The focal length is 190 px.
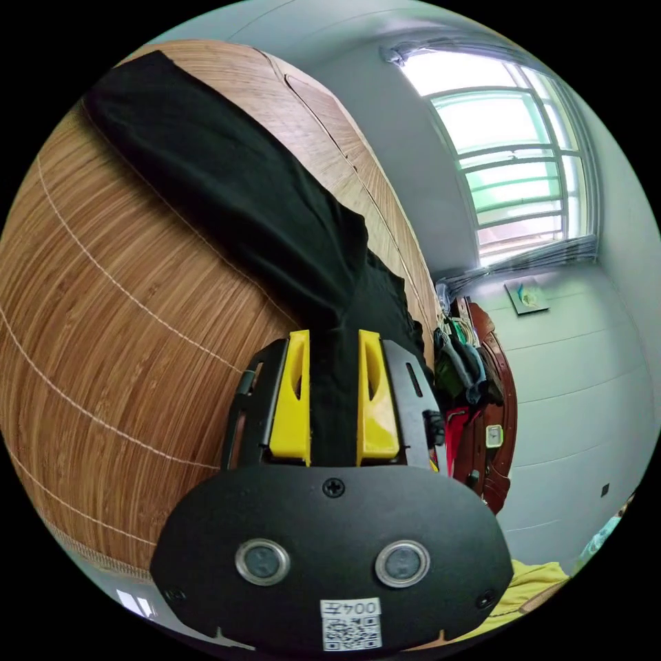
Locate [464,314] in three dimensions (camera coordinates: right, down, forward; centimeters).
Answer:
(194.3, -34.4, 248.7)

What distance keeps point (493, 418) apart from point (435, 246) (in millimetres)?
2387

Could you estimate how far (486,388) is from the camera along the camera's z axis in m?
1.047

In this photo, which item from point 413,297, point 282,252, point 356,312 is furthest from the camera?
point 413,297

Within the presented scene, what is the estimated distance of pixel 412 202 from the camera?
2.041 metres

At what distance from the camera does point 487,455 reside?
47.50 inches

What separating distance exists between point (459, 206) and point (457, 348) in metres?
2.089

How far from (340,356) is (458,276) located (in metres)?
3.265

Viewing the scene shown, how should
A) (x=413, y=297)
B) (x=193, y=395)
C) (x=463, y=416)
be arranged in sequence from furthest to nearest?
(x=463, y=416), (x=413, y=297), (x=193, y=395)

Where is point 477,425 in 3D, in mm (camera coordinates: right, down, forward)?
(1329, 803, 1392)

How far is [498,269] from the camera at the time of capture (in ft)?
7.662

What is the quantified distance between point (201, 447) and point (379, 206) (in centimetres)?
93.9

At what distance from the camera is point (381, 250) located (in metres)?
0.605

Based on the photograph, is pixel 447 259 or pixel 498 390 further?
pixel 447 259

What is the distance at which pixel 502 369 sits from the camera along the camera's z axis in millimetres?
1718

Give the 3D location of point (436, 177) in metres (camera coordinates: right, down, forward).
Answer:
(1.258, -1.936, 1.670)

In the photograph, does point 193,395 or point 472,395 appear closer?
point 193,395

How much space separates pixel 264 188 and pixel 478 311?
3.166m

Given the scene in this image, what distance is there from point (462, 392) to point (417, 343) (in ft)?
2.464

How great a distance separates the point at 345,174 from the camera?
0.482 meters

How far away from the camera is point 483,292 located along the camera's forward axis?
2.577 meters

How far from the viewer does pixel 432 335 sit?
4.439 ft

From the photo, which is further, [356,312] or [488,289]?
[488,289]
